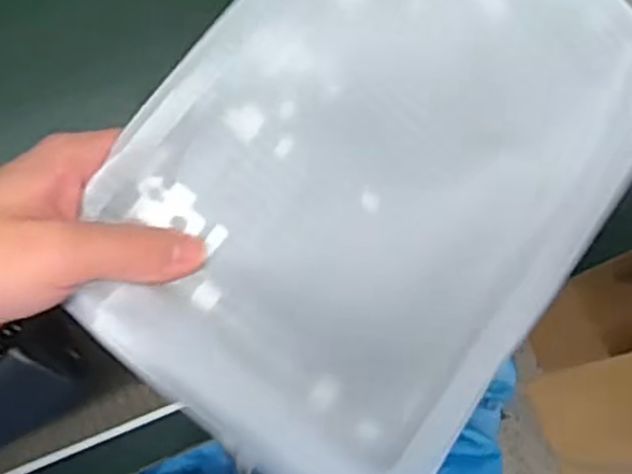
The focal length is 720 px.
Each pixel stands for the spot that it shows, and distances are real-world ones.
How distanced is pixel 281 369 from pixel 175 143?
10.4cm

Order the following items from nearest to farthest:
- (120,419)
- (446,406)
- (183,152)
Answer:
(183,152) < (446,406) < (120,419)

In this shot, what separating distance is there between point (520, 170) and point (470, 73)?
5.3cm

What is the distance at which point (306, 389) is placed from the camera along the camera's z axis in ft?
1.03

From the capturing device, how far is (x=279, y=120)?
0.31 m

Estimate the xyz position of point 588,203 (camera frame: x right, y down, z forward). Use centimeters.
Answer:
(13.5, -1.6, 35.0)

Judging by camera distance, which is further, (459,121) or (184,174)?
(459,121)

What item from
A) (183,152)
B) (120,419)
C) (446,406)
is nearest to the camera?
(183,152)

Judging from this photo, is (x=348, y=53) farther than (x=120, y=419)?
No

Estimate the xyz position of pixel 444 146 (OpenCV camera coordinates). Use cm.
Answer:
(6.0, -4.2, 33.0)

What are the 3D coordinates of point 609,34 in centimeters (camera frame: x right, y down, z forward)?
(14.9, -10.2, 35.0)

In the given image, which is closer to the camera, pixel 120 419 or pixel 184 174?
pixel 184 174

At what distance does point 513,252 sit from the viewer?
33.9 centimetres

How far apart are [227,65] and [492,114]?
5.05 inches

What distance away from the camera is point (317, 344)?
315 mm

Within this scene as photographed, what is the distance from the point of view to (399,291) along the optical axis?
32.3 centimetres

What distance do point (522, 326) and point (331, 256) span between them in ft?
0.32

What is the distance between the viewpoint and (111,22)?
15.91 inches

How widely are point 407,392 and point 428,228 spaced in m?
0.07

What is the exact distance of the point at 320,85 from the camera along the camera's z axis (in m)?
0.31

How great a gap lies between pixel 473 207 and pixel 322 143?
0.08 m

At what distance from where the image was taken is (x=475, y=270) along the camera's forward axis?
0.33 meters

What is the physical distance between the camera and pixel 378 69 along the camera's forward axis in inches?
12.55
